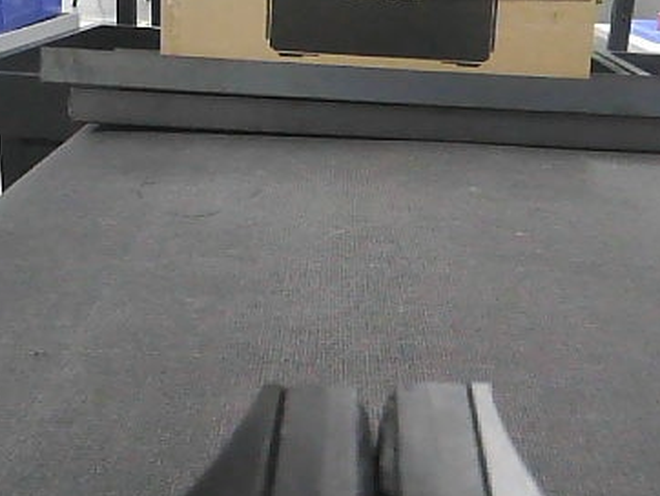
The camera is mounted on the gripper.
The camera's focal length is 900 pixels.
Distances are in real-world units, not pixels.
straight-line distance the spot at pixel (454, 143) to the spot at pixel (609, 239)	11.3 inches
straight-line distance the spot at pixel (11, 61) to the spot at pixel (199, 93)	24.2 inches
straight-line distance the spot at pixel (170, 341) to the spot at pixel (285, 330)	2.6 inches
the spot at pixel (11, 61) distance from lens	55.4 inches
